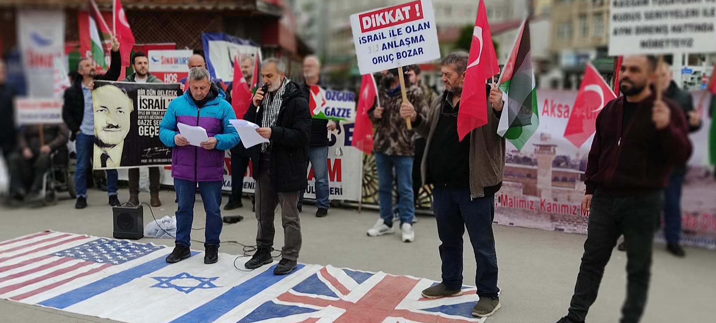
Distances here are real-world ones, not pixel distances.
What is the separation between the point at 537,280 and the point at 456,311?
636 millimetres

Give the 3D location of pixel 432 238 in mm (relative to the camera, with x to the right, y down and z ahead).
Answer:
(687, 707, 5752)

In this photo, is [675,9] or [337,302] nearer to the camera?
[675,9]

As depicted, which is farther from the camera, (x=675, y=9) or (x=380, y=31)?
(x=380, y=31)

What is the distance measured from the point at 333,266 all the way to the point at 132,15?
5.18 meters

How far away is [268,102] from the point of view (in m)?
5.13

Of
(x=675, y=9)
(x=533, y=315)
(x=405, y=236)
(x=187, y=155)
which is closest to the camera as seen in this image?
(x=675, y=9)

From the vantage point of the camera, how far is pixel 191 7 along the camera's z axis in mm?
8870

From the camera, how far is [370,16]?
4.93 m

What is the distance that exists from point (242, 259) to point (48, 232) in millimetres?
2357

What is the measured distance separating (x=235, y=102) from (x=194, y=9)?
12.4ft

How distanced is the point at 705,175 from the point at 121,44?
5155 mm

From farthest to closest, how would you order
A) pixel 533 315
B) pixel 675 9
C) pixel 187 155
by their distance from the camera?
pixel 187 155, pixel 533 315, pixel 675 9

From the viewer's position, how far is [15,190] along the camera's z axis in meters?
7.99

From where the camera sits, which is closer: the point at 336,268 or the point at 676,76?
the point at 676,76

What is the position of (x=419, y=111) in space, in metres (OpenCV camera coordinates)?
(0.60, -0.48, 6.04)

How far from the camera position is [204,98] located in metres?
5.11

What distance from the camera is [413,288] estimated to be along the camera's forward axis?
495 cm

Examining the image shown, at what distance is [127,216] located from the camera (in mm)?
5579

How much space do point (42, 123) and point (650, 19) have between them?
787cm

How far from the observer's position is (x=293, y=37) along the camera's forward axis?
1482cm

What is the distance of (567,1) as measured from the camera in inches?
2332

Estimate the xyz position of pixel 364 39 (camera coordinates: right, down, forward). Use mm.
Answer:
(48, -974, 4956)
